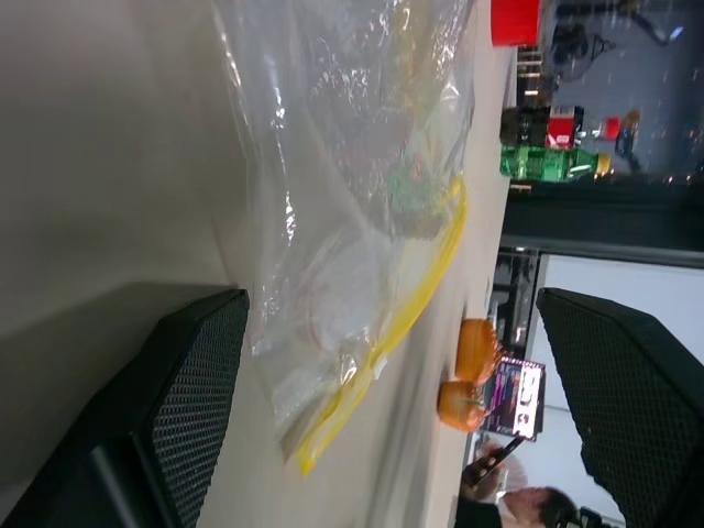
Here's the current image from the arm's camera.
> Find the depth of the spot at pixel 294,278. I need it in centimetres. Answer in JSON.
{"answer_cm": 11.7}
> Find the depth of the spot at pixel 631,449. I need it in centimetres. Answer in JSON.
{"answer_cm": 6.7}
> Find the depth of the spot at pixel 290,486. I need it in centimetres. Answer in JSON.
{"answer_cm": 12.5}
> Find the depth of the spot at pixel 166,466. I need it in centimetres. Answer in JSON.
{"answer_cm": 6.3}
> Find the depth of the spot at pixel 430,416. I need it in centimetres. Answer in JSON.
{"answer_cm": 38.0}
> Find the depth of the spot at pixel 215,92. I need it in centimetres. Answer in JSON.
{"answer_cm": 8.1}
